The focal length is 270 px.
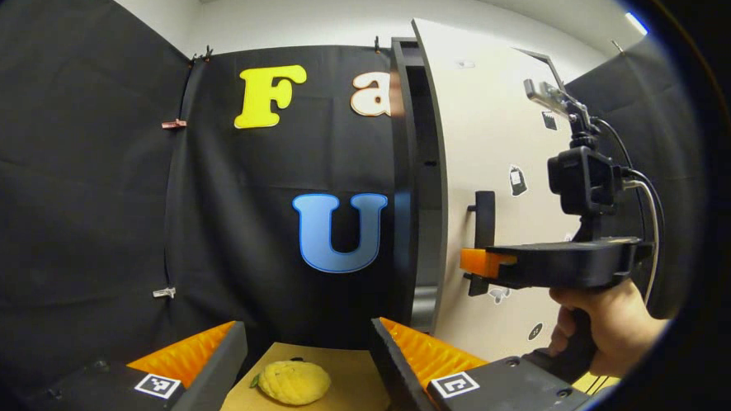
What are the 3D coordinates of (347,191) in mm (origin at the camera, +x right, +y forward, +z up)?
(-58, 869, 51)

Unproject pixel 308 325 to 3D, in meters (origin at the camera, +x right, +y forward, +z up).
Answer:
(-0.184, 0.842, -0.491)

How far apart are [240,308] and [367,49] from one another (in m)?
1.286

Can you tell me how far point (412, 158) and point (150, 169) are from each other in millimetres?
819

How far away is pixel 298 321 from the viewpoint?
2.756 ft

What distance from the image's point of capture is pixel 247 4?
0.924 metres

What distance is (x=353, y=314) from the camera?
33.46 inches

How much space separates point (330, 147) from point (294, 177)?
0.559 feet

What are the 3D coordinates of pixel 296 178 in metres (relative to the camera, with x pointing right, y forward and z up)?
(-0.229, 0.856, 0.102)

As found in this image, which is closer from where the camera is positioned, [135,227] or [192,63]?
[135,227]

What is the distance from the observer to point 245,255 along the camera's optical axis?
2.722 ft

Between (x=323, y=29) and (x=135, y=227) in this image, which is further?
(x=323, y=29)

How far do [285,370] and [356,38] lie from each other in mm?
1399

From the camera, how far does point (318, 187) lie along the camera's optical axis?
2.829 feet

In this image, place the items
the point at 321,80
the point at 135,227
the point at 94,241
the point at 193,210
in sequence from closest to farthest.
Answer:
the point at 94,241
the point at 135,227
the point at 193,210
the point at 321,80

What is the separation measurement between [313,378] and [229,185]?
2.460ft

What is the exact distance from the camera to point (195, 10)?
87.8cm

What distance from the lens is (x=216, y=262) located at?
32.08 inches

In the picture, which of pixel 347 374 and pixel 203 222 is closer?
pixel 347 374

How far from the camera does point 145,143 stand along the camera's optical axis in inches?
24.43

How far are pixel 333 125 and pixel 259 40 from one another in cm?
63.2

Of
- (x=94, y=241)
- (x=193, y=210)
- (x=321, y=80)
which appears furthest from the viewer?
(x=321, y=80)

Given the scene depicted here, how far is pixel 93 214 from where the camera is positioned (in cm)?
41.4
